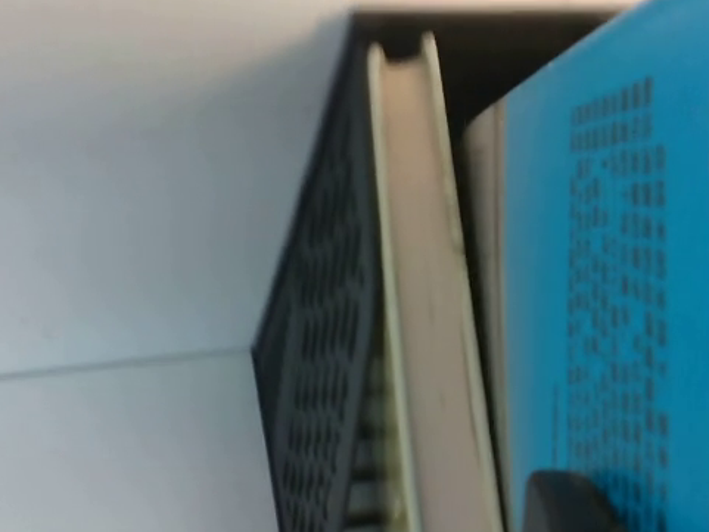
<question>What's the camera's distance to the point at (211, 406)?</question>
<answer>About 51.3 centimeters.</answer>
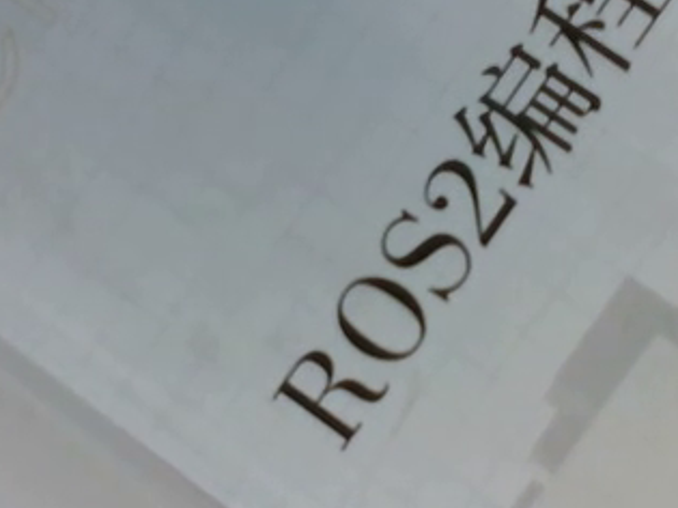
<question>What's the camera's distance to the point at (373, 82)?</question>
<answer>About 23.9 centimeters.</answer>
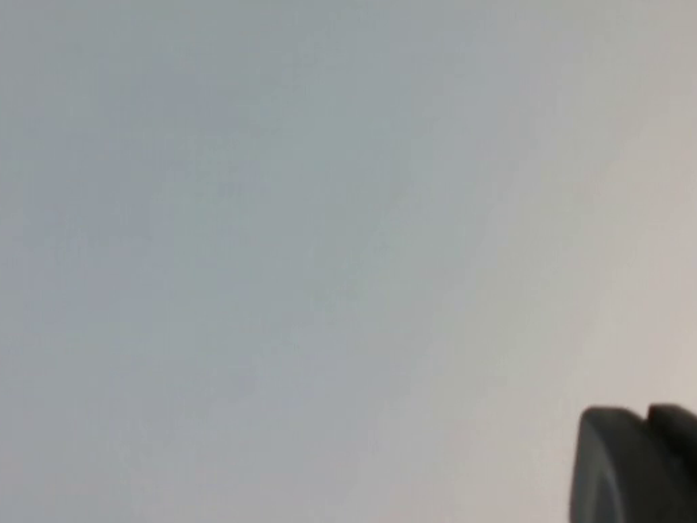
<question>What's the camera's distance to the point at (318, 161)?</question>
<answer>About 44.9 centimeters.</answer>
